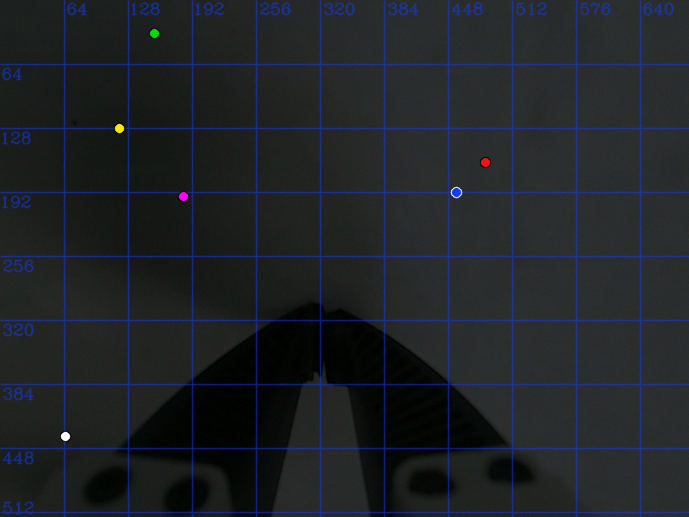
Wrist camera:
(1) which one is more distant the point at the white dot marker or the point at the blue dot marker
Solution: point at the white dot marker
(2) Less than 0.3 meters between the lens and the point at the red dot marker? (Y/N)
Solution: Y
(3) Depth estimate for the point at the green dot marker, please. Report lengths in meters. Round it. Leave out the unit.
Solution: 0.11
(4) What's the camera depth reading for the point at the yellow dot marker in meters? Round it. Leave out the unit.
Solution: 0.12
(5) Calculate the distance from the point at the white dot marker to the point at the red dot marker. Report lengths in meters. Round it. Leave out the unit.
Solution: 0.17
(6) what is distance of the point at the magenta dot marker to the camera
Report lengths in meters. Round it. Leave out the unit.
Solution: 0.13
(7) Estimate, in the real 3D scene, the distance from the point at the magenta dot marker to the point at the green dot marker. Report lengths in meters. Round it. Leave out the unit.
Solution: 0.04
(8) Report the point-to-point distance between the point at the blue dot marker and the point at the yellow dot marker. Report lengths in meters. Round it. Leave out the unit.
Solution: 0.09
